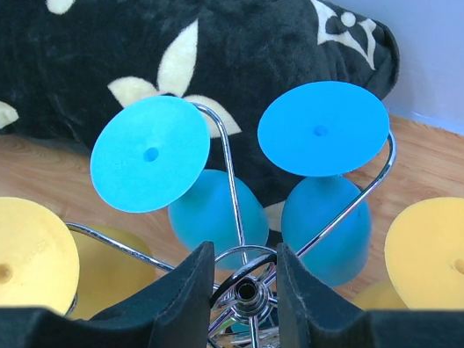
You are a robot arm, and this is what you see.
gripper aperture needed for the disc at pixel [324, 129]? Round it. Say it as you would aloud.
seven centimetres
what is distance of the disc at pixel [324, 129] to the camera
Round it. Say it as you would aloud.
twenty centimetres
